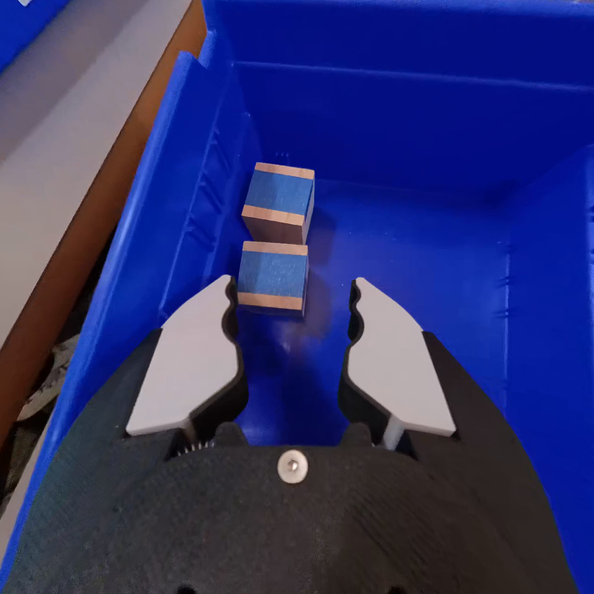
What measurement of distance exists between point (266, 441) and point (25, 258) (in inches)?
8.00

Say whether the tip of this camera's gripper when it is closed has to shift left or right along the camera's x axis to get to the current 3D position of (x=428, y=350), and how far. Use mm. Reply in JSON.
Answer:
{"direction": "right", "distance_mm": 45}

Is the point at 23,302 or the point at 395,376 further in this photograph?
the point at 23,302

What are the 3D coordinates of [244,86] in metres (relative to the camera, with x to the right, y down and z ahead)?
(-0.029, -0.118, 0.140)

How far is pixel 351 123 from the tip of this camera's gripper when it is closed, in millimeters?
102

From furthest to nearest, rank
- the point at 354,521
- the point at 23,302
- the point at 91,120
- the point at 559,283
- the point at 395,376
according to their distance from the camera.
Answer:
the point at 91,120, the point at 23,302, the point at 559,283, the point at 395,376, the point at 354,521

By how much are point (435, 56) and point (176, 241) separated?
5.72 inches

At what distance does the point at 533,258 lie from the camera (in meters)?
0.156

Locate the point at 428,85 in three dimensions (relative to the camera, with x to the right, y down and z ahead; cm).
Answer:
(6.6, -10.6, 12.5)

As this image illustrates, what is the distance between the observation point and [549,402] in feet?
0.428

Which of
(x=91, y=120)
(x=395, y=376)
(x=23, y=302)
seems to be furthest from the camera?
(x=91, y=120)

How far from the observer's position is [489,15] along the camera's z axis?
0.325ft

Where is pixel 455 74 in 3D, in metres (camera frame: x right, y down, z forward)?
(0.076, -0.106, 0.119)

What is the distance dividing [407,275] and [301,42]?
144 mm

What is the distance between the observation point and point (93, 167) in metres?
0.181

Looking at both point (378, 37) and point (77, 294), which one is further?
point (77, 294)

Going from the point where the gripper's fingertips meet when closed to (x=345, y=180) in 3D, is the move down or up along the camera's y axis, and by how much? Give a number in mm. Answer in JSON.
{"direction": "up", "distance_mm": 81}

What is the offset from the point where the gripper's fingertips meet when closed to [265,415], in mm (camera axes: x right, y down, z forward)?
(-19, 87, 19)

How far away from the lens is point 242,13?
11.1cm

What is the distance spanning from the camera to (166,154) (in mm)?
97

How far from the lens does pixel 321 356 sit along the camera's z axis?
0.555ft

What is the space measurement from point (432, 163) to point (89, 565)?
0.718 ft

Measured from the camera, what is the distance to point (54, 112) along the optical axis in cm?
19.3

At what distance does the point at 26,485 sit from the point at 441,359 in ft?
0.871

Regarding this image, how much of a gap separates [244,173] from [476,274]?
6.79 inches

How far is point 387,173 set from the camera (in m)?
0.180

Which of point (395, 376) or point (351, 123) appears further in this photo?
point (351, 123)
